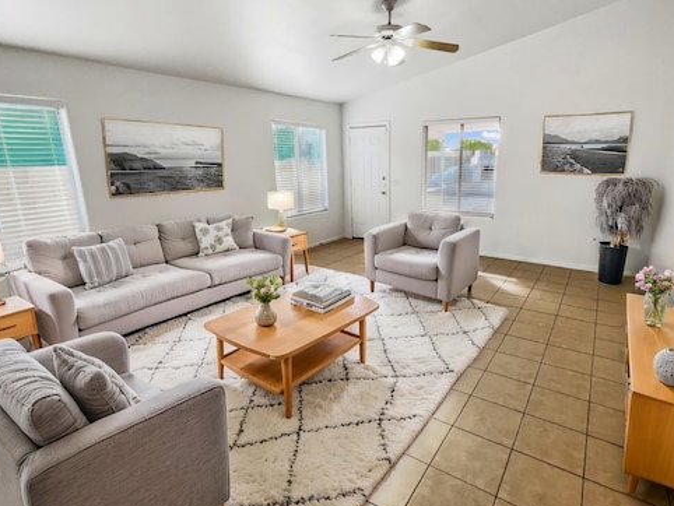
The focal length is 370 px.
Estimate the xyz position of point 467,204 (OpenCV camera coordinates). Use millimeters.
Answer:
(1966, -721, 5371)

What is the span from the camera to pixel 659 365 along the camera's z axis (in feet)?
5.00

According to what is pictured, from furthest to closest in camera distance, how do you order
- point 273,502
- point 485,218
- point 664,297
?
1. point 485,218
2. point 664,297
3. point 273,502

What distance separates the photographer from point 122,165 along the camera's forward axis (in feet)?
12.8

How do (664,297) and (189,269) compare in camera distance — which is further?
(189,269)

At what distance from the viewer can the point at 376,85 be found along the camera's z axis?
5.61 metres

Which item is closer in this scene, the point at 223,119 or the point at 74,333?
the point at 74,333

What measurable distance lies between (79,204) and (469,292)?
3904 millimetres

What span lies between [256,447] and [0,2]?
307cm

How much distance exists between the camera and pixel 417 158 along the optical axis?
5633 millimetres

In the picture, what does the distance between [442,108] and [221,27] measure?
3235 mm

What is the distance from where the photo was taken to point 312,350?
104 inches

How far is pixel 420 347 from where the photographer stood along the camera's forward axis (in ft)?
9.59

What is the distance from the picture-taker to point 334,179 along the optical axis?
649cm

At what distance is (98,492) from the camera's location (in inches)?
48.0

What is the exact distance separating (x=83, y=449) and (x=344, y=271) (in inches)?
151

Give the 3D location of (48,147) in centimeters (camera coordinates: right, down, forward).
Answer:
(-247, -92, 350)

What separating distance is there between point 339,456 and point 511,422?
100 centimetres

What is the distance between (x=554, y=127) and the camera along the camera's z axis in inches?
172

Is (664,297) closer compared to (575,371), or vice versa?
(664,297)

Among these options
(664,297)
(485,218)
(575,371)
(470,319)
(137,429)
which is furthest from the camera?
(485,218)

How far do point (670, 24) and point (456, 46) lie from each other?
2605 millimetres

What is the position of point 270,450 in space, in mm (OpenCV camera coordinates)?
(-329, 1022, 2005)
